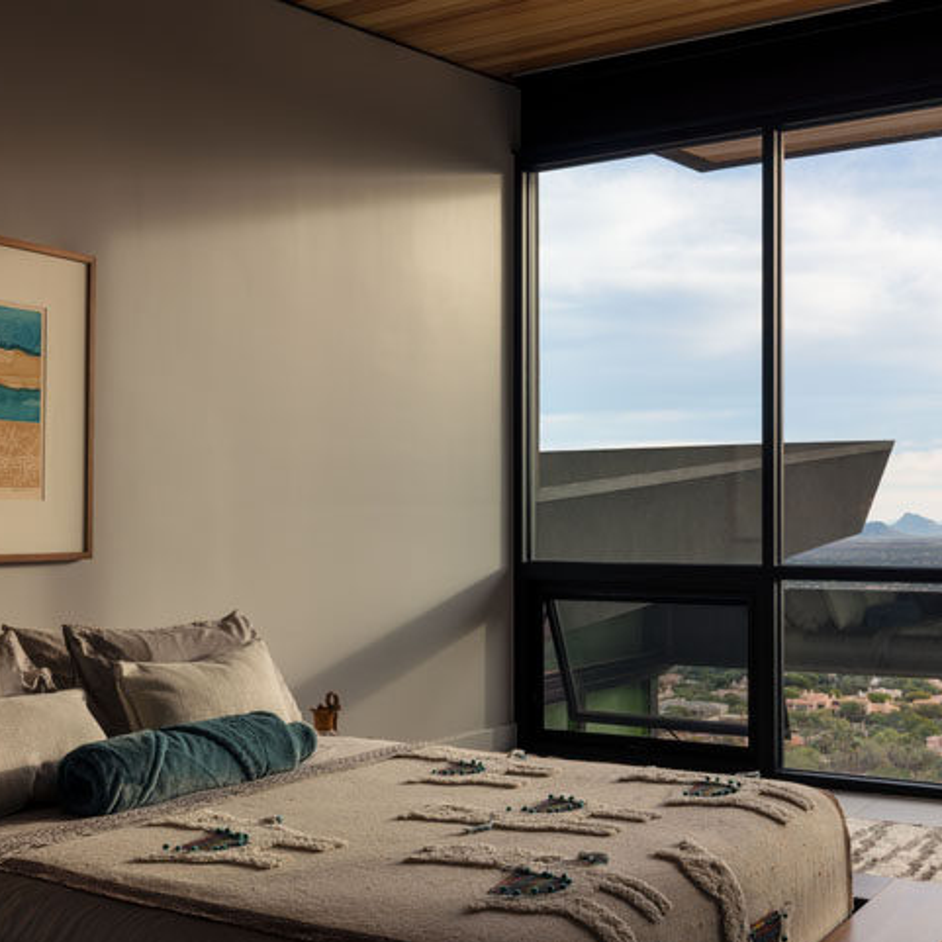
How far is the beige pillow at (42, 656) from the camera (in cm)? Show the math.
Opposite edges: (2, 625), (82, 687)
True size ≈ 26.9 cm
Size in the image = √((82 - 2)² + (687 - 625)²) = 101 px
Focal length ≈ 1370 px
Distance from the camera = focal length · true size / size in the image = 1370 · 26.9 / 101 = 364.9 cm
